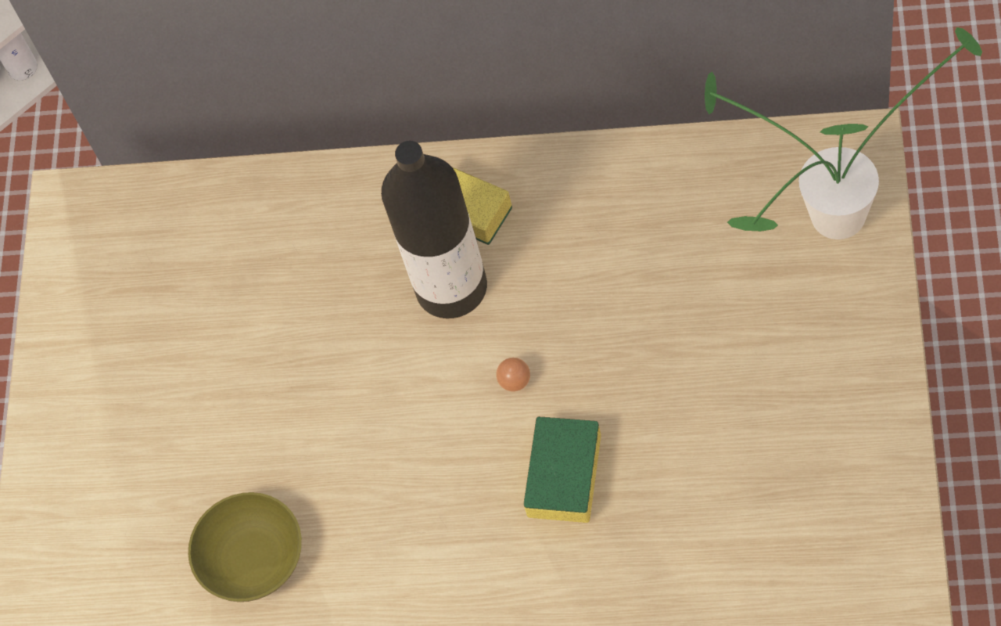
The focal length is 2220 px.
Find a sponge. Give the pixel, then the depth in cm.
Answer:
(562, 469), 250.1 cm

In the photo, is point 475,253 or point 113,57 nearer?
point 475,253

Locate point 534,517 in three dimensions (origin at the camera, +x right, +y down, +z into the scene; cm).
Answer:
(3.8, 23.1, 251.4)

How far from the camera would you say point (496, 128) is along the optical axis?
10.118ft

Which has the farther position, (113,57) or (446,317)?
(113,57)

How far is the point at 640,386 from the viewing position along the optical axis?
2576 millimetres

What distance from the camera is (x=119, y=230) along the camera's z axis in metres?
2.76

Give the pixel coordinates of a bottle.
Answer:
(434, 232)

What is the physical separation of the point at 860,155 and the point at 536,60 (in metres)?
0.53

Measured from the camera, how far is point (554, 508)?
2482 millimetres

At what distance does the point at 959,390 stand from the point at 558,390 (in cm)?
101.2

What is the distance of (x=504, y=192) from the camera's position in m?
2.67

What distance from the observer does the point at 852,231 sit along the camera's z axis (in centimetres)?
261.2

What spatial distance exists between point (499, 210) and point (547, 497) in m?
0.38

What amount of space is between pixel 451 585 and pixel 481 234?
43.7 centimetres

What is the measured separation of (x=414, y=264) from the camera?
2.54 metres

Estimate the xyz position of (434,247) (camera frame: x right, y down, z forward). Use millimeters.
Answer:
(-74, -73, 2493)

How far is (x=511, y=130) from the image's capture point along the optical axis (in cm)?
308.8
